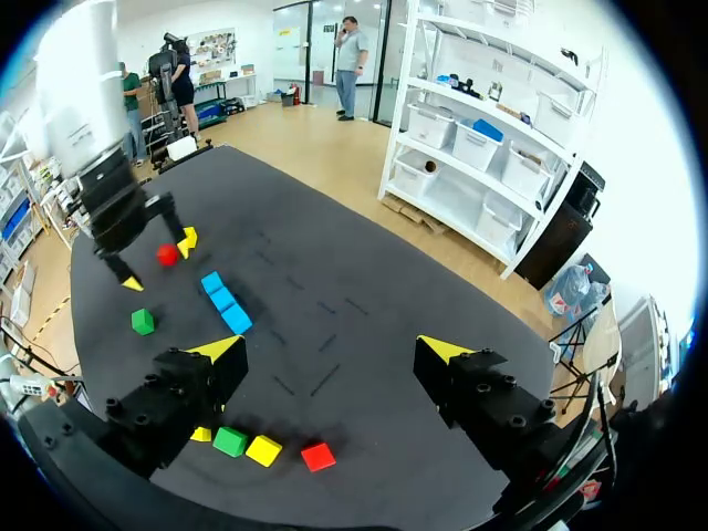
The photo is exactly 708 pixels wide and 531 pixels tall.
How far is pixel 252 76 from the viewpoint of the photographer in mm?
2935

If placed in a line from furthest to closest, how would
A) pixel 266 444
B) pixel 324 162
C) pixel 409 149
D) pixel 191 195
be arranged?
pixel 324 162
pixel 409 149
pixel 191 195
pixel 266 444

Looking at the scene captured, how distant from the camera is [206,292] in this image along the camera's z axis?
1.139 ft

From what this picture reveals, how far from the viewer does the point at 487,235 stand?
4.263ft

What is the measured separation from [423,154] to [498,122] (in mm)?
632

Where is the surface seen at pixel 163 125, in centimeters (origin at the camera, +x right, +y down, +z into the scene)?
(-209.3, -157.4, 183.6)

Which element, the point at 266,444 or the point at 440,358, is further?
the point at 266,444

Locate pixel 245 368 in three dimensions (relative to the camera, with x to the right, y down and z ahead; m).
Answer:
(-0.049, 0.057, 0.103)

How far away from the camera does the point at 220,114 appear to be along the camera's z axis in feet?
9.05

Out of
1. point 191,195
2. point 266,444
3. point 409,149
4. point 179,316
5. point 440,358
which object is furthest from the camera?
point 409,149

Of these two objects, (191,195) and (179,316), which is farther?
(191,195)

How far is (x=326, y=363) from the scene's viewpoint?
0.29 meters

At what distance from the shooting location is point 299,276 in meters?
0.39

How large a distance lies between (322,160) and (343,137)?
2.271ft

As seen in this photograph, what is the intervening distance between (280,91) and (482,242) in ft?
13.28

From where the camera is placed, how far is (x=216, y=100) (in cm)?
270.5

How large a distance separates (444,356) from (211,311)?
13.75 inches

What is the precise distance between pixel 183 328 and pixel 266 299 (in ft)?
0.49

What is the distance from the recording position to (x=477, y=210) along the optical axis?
147.8 cm

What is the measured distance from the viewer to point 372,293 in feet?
1.22

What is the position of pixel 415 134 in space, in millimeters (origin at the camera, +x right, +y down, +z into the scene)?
(468, -769, 1254)

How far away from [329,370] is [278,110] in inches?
160.61

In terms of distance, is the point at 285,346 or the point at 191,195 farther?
the point at 191,195
